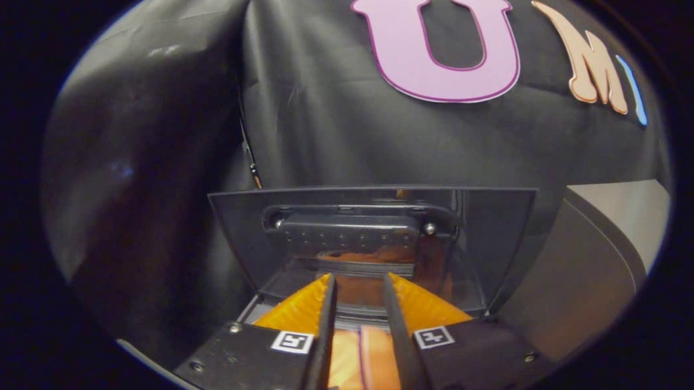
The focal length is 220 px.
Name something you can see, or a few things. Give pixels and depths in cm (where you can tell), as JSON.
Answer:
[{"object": "clothes", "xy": [362, 367]}, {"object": "washing machine lid", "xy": [250, 222], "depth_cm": 23.3}, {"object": "dark handle block", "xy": [349, 232], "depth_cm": 18.5}]

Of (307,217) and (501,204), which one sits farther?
(307,217)

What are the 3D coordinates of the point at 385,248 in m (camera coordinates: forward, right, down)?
(0.185, 0.034, 0.054)

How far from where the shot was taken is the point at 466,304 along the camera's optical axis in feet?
0.71

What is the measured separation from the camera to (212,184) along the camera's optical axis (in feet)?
0.98

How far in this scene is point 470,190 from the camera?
0.15m

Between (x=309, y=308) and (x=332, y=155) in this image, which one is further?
(x=332, y=155)

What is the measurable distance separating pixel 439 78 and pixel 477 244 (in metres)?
0.30

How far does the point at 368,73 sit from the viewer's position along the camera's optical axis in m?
0.32

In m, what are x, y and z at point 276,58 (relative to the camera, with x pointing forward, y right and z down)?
(0.285, -0.126, -0.265)

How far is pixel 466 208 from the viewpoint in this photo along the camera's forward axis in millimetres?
161

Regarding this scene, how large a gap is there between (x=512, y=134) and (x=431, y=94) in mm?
169

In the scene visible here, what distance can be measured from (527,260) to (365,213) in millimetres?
382

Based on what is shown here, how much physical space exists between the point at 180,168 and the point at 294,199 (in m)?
0.20

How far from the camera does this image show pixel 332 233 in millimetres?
191

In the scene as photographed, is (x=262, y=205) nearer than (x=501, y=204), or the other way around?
(x=501, y=204)

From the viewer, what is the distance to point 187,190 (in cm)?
25.6

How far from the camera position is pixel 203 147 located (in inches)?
10.62
